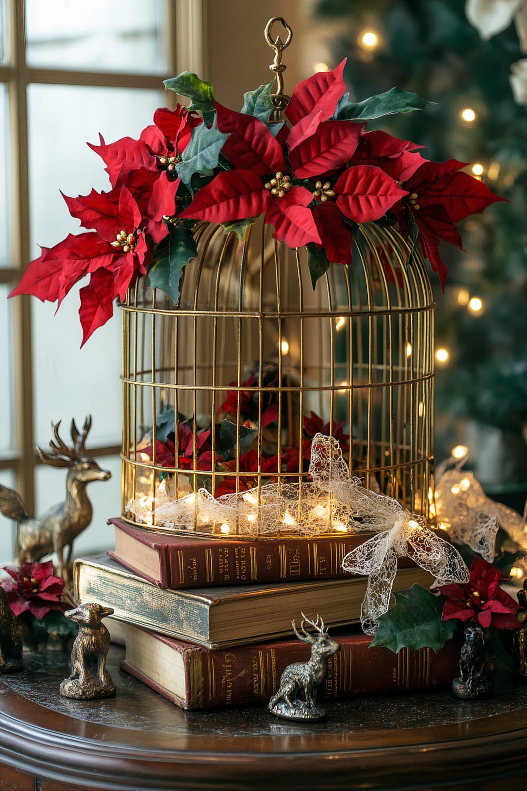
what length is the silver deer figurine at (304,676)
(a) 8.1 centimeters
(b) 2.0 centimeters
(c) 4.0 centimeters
a
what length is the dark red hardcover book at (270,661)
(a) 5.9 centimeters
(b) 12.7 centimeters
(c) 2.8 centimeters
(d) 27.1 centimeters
d
